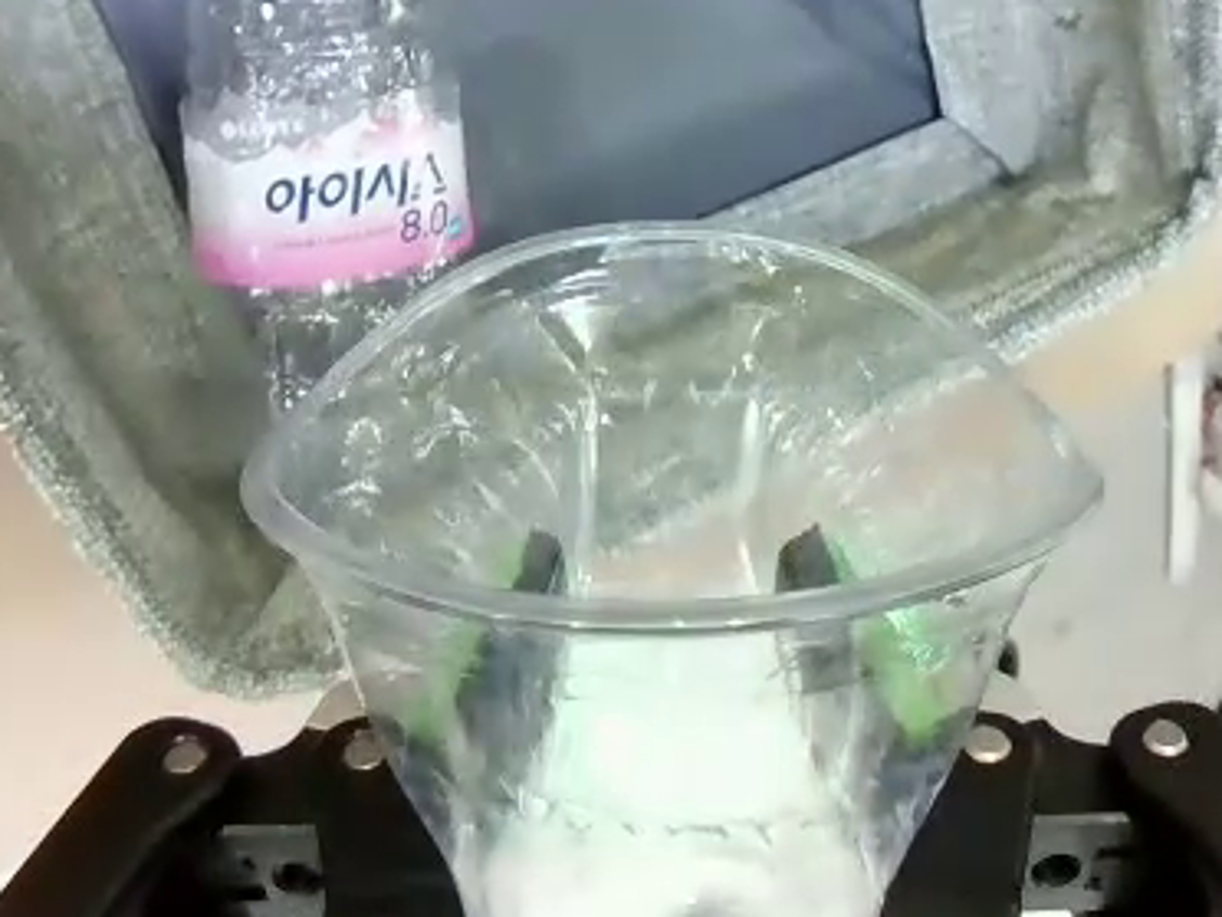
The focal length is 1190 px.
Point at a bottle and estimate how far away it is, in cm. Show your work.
Position in the image: (323, 156)
Edges: (189, 80), (439, 49)
Size in pixels = sqrt((439 - 189)**2 + (80 - 49)**2) = 252 px
Actual size ~ 5.3 cm
Distance from the camera = focal length * actual size / size in pixels = 1190 * 5.3 / 252 = 25.0 cm
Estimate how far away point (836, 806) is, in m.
0.087
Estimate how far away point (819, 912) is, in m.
0.086
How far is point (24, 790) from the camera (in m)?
0.317
